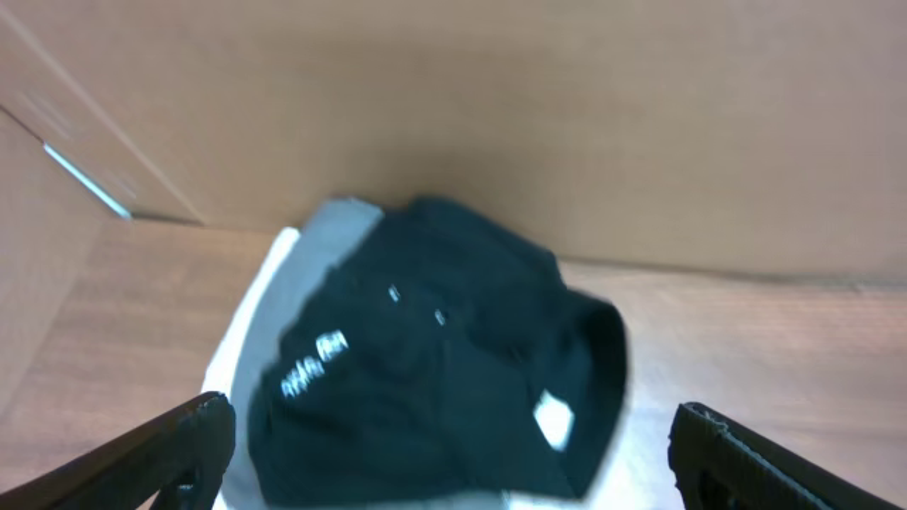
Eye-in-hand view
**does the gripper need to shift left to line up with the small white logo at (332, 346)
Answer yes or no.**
Yes.

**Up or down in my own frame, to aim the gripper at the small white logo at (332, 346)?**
down

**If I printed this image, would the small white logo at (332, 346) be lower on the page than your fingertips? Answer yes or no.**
No.

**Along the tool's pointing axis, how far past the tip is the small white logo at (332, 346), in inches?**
7.8

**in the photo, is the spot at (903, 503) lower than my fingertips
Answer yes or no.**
Yes.

